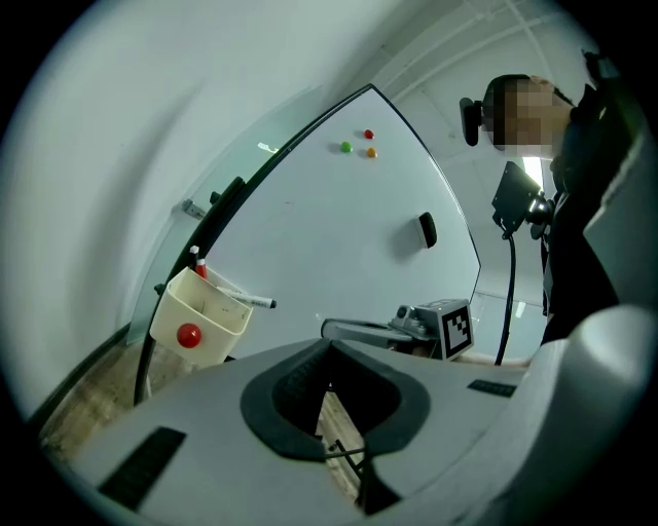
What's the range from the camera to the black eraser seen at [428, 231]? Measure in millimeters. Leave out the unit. 430
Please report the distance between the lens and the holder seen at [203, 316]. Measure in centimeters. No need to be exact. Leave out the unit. 16
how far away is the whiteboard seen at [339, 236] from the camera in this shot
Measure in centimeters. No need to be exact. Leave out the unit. 34
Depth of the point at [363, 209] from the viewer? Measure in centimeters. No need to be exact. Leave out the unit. 36
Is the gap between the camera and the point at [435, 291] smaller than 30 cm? no
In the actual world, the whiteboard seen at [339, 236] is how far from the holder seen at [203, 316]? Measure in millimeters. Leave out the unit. 286
